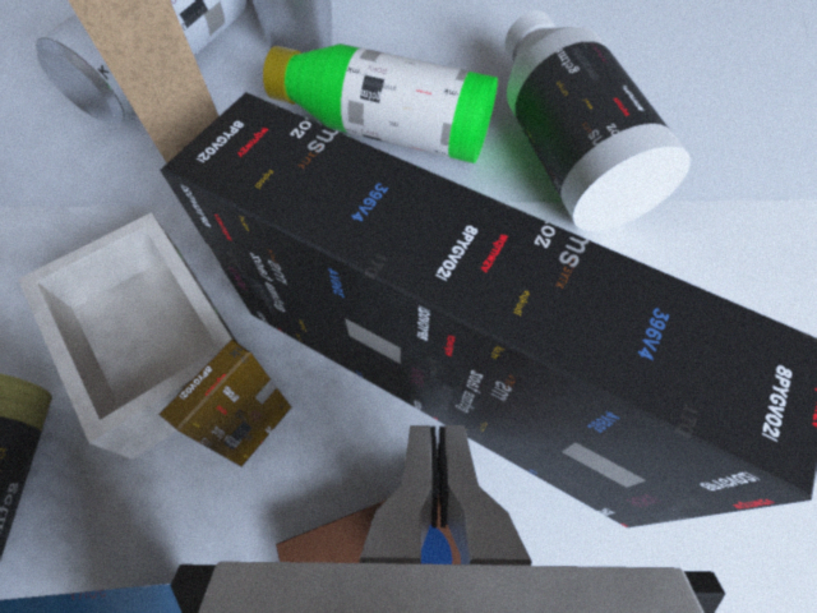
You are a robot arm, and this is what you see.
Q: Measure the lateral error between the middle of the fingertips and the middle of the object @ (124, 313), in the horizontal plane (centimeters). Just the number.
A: 14.2
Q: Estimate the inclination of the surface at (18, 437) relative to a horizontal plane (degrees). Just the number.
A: 88
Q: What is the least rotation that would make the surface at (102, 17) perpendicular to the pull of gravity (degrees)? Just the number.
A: 90
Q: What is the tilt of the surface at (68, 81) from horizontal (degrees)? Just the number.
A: 90
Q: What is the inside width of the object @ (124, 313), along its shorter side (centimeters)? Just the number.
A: 4.9
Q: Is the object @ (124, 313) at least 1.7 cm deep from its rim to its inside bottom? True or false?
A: True.
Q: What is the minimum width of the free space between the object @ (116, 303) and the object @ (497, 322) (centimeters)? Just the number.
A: 1.2
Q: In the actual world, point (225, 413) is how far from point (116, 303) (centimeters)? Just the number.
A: 11.1
